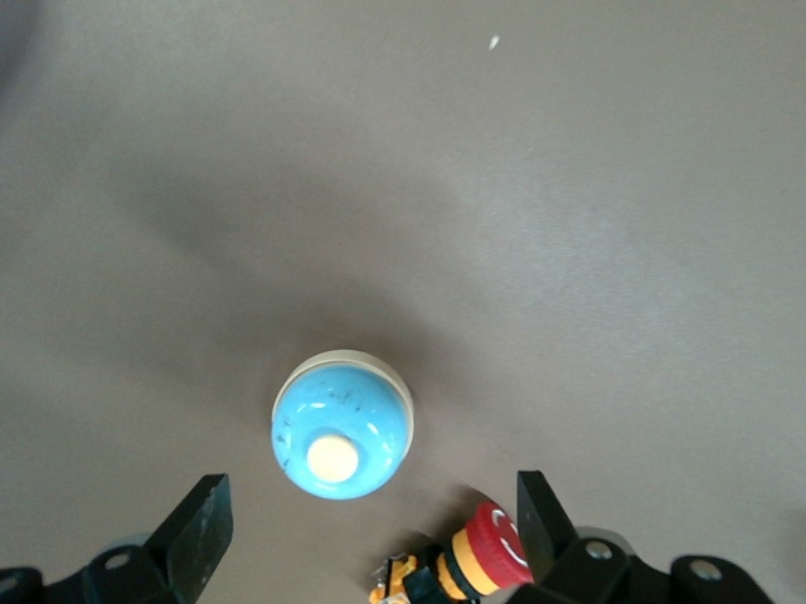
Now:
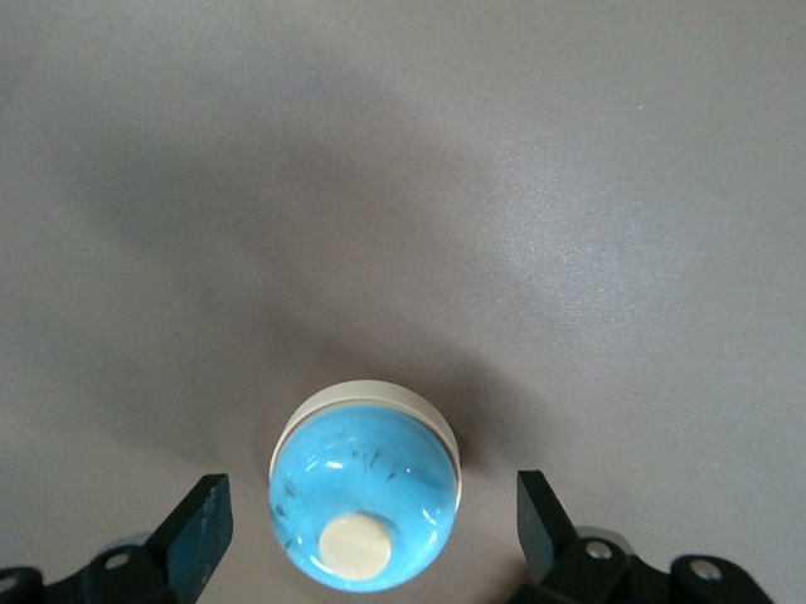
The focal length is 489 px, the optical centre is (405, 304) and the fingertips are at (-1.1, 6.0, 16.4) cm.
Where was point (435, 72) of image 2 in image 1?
[403, 127]
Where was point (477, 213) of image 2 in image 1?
[432, 225]
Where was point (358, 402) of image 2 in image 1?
[338, 362]
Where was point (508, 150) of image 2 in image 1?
[457, 181]
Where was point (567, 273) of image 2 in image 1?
[498, 269]
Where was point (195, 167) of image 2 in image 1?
[215, 197]
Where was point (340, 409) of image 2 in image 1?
[325, 367]
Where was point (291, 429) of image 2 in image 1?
[289, 384]
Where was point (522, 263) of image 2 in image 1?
[464, 261]
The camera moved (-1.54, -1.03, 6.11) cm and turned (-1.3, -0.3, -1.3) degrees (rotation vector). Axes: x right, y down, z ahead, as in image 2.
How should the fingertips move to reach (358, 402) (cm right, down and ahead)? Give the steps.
In image 1: (338, 362)
Lens distortion: small
Corrected for the turn = (338, 362) rotated by (1.3, 0.3, 1.3) degrees = (340, 349)
Parallax in y = 349 - 402 = -53 px
Pixels from centre = 349 - 304 = 45 px
Depth = (focal length · move down - pixels from centre · move ahead) / parallax = (489 · (-1.03) - 45 · 6.11) / (-53) = (-503.67 - 274.95) / (-53) = -778.62 / (-53) = 14.7 cm
Right of the camera = (x - centre x) · depth / focal length = (358 - 405) · 14.7 / 489 = -1.4 cm
Down from the camera = (y - centre y) · depth / focal length = (402 - 304) · 14.7 / 489 = 2.9 cm
Offset = (right, down, depth) - fingertips = (-1.4, 2.9, 14.7) - (-1.1, 6.0, 16.4) = (-0.3, -3.1, -1.7) cm
Between the fingers? no
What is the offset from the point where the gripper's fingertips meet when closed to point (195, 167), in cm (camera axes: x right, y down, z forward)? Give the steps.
In image 1: (215, 197)
Lens distortion: small
Corrected for the turn = (215, 197) rotated by (1.3, 0.3, 1.3) degrees = (220, 181)
Parallax in x = 220 - 195 = 25 px
Pixels from centre = 220 - 405 = -185 px
Depth = (focal length · move right - pixels from centre · move ahead) / parallax = (489 · (-1.54) - (-185) · 6.11) / 25 = (-753.06 - (-1130.35)) / 25 = 377.29 / 25 = 15.1 cm
Right of the camera = (x - centre x) · depth / focal length = (195 - 405) · 15.1 / 489 = -6.5 cm
Down from the camera = (y - centre y) · depth / focal length = (167 - 304) · 15.1 / 489 = -4.2 cm
Offset = (right, down, depth) - fingertips = (-6.5, -4.2, 15.1) - (-1.1, 6.0, 16.4) = (-5.4, -10.2, -1.3) cm
Between the fingers? no
